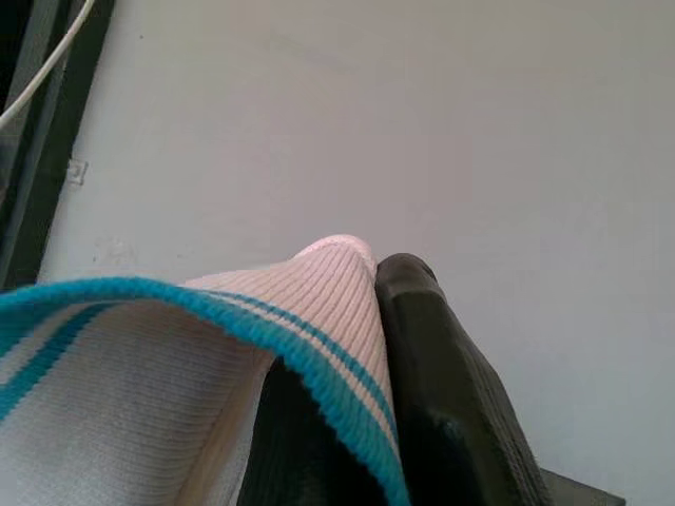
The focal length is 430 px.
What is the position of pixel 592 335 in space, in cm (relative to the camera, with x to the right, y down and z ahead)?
(26.1, 9.2, 43.8)

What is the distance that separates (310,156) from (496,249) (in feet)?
0.79

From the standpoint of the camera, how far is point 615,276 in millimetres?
435

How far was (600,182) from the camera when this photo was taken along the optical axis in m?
0.44

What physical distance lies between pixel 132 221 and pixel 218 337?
23.31 inches

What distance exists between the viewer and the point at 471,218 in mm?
473

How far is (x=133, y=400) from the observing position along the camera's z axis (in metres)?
0.06

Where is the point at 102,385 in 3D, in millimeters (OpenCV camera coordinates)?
(-34, 20, 62)

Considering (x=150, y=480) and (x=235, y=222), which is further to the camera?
(x=235, y=222)

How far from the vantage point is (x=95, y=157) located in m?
0.61

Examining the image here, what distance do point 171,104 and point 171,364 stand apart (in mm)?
591

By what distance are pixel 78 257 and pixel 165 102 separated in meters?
0.25

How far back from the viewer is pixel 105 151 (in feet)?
1.99

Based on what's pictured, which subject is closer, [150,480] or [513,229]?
[150,480]

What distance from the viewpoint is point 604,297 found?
43.6 centimetres

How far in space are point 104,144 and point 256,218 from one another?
0.26m

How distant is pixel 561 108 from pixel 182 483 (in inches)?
19.89

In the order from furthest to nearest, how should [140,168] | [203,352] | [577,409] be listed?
1. [140,168]
2. [577,409]
3. [203,352]

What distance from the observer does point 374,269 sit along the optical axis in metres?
0.09

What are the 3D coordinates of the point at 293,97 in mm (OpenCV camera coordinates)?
(-55, -185, 532)

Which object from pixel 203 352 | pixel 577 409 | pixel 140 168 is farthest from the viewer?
pixel 140 168

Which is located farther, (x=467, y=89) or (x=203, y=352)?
(x=467, y=89)

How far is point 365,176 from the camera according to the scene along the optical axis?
504mm
